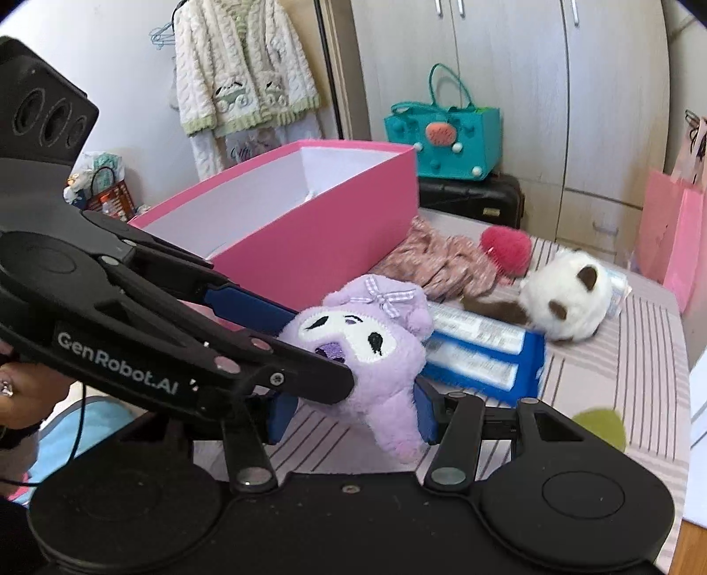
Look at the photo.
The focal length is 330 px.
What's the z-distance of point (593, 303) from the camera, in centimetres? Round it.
20 cm.
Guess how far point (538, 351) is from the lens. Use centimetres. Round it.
23 cm.
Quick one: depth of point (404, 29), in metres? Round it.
0.77 m.
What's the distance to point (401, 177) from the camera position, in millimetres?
344 mm.
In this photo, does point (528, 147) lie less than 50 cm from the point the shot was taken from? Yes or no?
No.
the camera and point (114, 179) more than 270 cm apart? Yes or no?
No.
